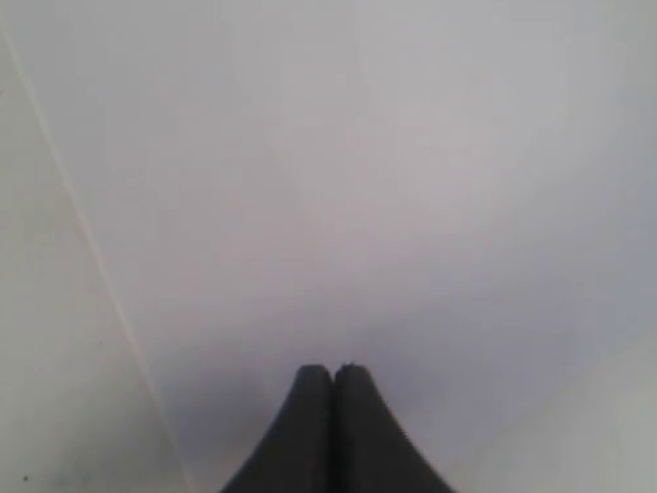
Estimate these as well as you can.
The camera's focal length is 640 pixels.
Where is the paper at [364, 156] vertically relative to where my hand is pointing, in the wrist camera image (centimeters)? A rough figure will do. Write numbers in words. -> Four centimetres up
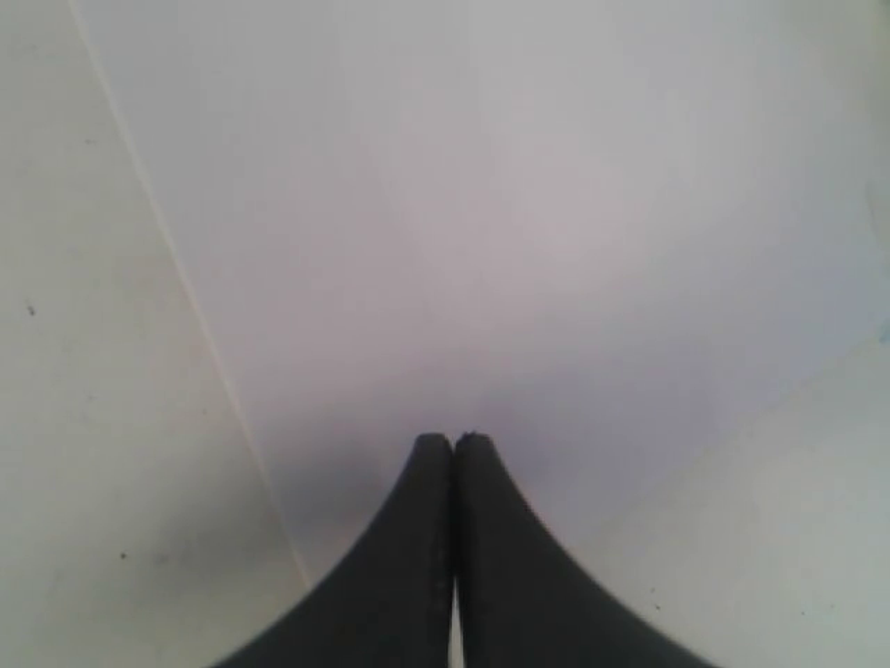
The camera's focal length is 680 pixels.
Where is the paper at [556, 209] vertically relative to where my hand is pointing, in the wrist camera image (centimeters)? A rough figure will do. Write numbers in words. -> Four centimetres up
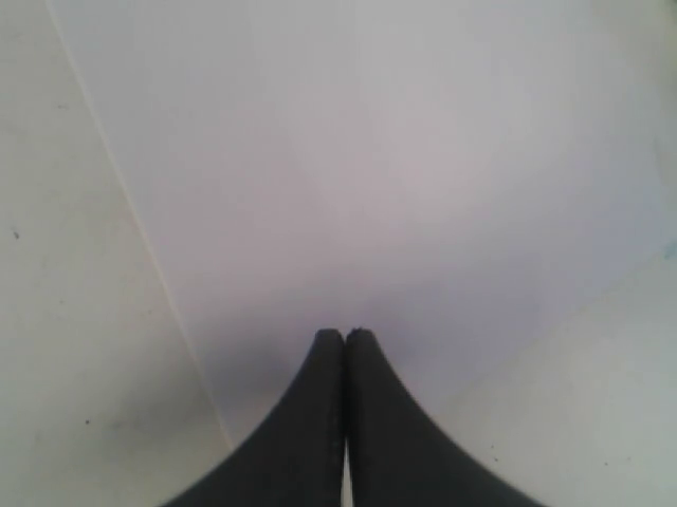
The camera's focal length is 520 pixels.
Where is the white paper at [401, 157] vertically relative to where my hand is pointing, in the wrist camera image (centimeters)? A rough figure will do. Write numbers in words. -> Four centimetres up
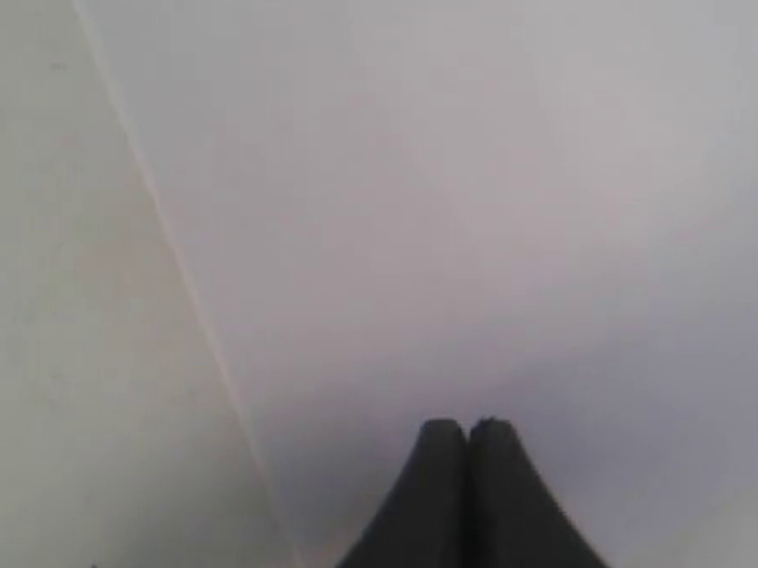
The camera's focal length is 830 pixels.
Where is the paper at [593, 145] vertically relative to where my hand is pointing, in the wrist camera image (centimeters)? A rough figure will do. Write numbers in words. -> Four centimetres up
